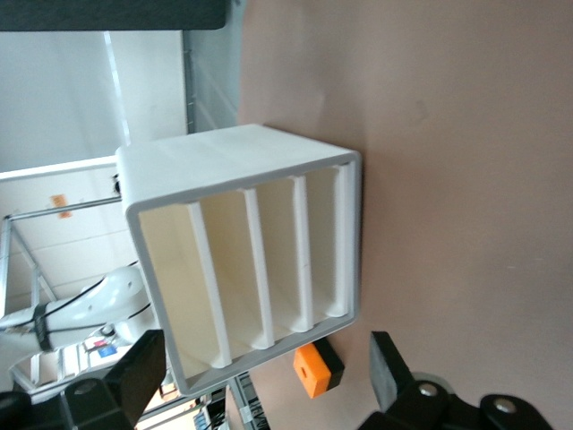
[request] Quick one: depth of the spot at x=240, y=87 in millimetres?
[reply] 804 millimeters
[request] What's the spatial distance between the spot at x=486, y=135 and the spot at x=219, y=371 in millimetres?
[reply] 433 millimeters
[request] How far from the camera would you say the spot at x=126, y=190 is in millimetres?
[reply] 381 millimeters
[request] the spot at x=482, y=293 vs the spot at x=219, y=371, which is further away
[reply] the spot at x=219, y=371
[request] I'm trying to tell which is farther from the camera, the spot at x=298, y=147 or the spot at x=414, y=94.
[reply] the spot at x=298, y=147
